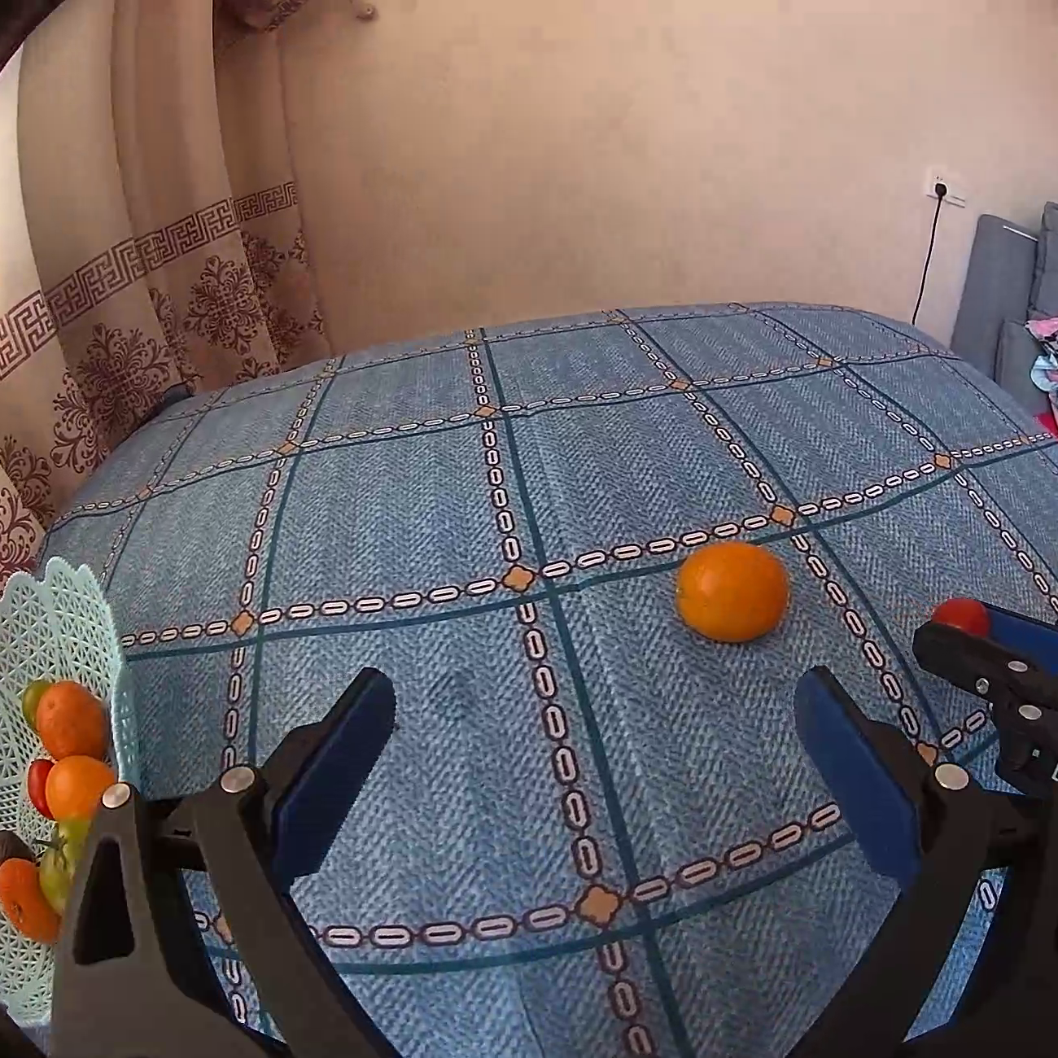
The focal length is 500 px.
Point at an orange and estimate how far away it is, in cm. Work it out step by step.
Location: (733, 590)
Opposite edges: (731, 643), (734, 541)
Apparent size = sqrt((734 - 731)^2 + (643 - 541)^2) = 102 px
Actual size ≈ 3.7 cm
Distance = focal length * actual size / apparent size = 500 * 3.7 / 102 = 18.1 cm
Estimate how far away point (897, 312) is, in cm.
108.9
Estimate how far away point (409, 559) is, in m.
0.210
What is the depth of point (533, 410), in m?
0.293
